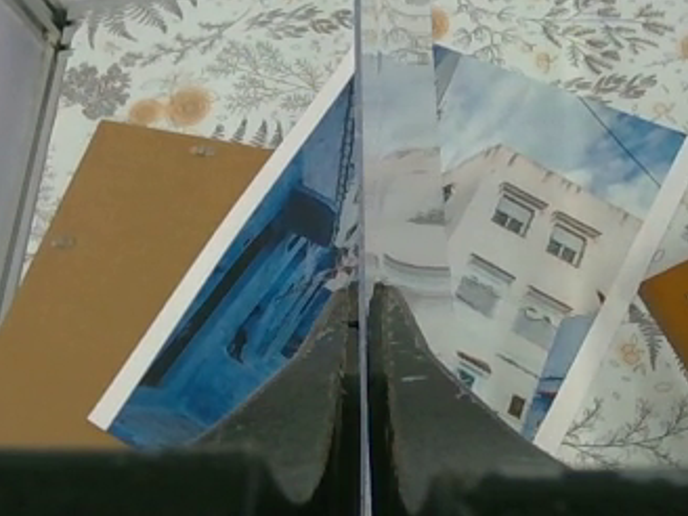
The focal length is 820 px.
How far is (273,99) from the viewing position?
0.694 metres

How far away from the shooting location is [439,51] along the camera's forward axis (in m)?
0.673

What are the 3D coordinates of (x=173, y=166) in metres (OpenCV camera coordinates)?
(-0.142, -0.077, 0.688)

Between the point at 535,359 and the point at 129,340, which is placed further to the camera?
the point at 129,340

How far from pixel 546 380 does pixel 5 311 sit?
43.3 centimetres

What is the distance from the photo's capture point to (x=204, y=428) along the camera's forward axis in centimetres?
58.9

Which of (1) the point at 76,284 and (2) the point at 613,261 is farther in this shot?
(1) the point at 76,284

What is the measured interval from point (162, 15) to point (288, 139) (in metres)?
0.200

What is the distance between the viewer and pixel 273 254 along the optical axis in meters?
0.628

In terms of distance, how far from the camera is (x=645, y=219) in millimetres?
576

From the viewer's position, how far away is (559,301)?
56.8 centimetres

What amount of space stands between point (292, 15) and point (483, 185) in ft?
0.813

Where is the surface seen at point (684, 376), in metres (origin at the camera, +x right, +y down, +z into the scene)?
(0.222, 0.077, 0.530)

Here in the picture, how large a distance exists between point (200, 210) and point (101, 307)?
0.349 feet

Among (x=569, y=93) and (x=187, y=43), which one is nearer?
(x=569, y=93)

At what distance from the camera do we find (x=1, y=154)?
2.459 feet

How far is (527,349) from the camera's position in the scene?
561 mm

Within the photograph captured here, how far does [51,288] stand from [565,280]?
40.0 cm

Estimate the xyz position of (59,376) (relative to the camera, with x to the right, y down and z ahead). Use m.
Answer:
(-0.214, 0.088, 0.634)

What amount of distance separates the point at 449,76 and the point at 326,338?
22.53 inches

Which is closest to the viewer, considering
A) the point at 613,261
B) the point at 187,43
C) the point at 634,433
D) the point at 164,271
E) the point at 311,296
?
the point at 634,433

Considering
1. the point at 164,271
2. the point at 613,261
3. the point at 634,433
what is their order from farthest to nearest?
1. the point at 164,271
2. the point at 613,261
3. the point at 634,433

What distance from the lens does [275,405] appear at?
0.094 meters
